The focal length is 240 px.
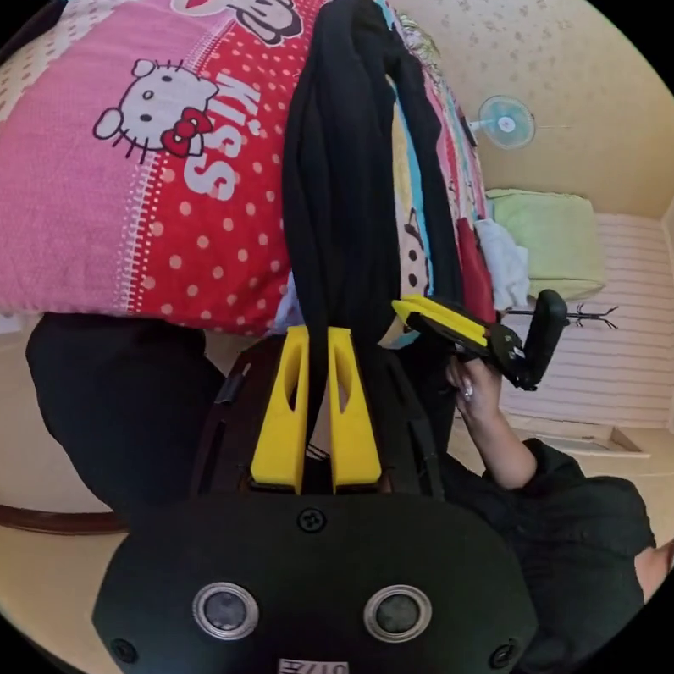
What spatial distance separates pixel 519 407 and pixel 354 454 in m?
2.71

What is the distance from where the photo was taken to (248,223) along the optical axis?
14.8cm

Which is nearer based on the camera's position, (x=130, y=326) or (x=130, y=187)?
(x=130, y=187)

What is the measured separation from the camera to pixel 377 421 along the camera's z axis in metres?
0.08

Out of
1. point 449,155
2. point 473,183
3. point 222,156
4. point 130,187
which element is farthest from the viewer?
point 473,183

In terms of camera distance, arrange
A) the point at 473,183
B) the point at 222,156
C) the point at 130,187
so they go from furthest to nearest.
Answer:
the point at 473,183 → the point at 222,156 → the point at 130,187

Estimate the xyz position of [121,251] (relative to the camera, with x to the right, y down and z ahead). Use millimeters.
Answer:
(-121, -49, 95)

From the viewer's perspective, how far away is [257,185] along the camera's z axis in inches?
5.66

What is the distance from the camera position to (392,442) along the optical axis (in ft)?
0.23

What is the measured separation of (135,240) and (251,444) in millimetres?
128

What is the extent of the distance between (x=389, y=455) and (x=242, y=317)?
15.8 cm

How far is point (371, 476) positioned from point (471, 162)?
1467 mm

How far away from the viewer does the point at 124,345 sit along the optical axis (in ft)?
0.39

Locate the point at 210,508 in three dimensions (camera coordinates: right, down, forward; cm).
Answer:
(-3.0, 4.2, 4.4)

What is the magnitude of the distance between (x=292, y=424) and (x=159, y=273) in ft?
0.41

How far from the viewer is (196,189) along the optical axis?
11.3 cm

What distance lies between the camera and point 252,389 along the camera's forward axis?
0.09m

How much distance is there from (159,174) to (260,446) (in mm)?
152

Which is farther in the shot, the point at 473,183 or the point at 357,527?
the point at 473,183

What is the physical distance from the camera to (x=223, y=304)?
16.4 centimetres

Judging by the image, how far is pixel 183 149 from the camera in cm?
9.8

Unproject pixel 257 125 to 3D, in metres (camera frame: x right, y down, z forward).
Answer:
(-0.057, -0.159, 0.130)

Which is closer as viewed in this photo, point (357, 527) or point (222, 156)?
point (357, 527)
